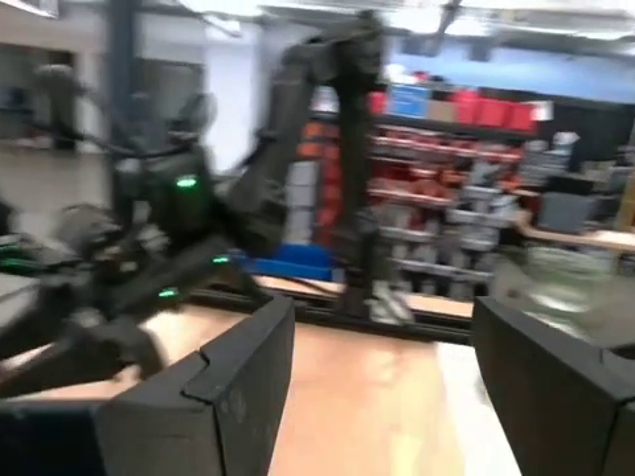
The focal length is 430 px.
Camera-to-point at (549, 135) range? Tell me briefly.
It's roughly 4.07m from the lens.
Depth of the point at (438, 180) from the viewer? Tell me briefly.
It's about 2.18m away.
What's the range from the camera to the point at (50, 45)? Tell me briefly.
Maybe 4.70m.
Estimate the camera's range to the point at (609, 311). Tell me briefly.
The depth is 3.03m.
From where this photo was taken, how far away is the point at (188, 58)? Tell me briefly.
Roughly 5.00m from the viewpoint.
